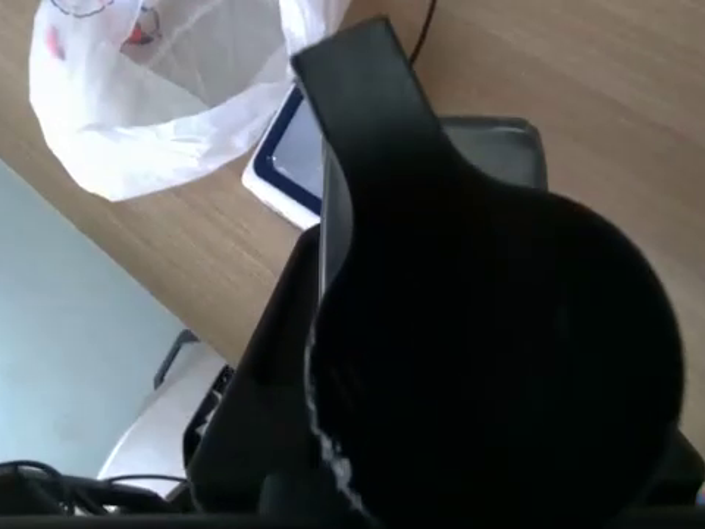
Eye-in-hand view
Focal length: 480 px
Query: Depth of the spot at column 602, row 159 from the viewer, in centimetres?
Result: 35.1cm.
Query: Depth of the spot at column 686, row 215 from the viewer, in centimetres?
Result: 33.2cm.
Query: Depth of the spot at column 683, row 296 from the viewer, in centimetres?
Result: 32.5cm.
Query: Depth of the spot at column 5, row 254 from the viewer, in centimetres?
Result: 144.7cm.
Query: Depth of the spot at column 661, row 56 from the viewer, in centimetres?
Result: 35.3cm.
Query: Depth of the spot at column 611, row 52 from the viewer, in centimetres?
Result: 36.1cm.
